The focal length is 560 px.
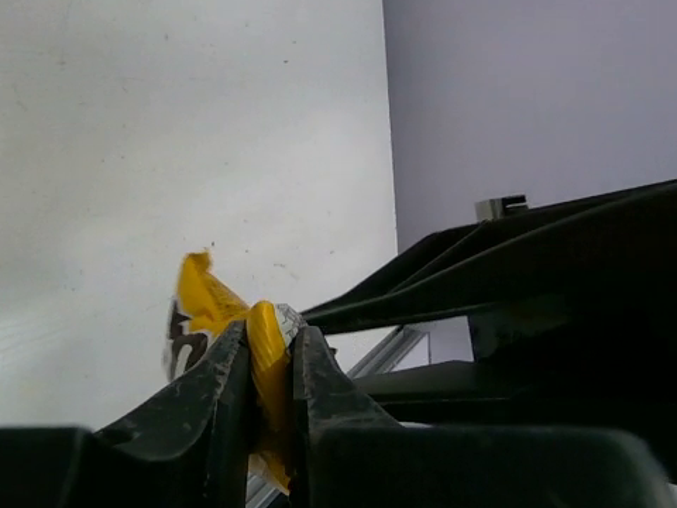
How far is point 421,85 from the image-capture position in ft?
2.128

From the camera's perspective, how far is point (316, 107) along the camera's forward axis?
488mm

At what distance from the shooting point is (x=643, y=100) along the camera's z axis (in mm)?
562

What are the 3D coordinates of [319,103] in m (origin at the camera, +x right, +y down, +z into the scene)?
(-0.017, -0.132, 0.492)

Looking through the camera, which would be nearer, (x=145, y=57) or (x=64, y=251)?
(x=64, y=251)

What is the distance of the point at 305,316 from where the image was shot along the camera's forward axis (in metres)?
0.168

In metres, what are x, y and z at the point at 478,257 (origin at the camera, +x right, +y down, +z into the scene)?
(0.038, 0.001, 0.154)

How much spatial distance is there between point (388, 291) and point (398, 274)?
0.018 m

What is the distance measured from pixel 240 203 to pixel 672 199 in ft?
1.030

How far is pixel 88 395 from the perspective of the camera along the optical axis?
0.968 feet

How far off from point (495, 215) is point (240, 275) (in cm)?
24.5

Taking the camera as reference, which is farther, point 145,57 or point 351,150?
point 351,150

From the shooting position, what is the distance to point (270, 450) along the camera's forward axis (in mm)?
125

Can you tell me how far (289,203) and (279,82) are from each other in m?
0.096

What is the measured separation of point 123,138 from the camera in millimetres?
309

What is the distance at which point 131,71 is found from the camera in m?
0.312

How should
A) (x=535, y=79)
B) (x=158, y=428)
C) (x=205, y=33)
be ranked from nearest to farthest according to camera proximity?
(x=158, y=428) < (x=205, y=33) < (x=535, y=79)

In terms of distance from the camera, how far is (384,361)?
2.100ft

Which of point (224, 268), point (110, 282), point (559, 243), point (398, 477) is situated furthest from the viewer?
point (224, 268)

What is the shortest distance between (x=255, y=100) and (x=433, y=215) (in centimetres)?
33.5

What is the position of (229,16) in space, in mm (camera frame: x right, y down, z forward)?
(-76, -164, 383)

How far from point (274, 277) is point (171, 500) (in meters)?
0.397

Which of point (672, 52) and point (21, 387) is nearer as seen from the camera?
point (21, 387)
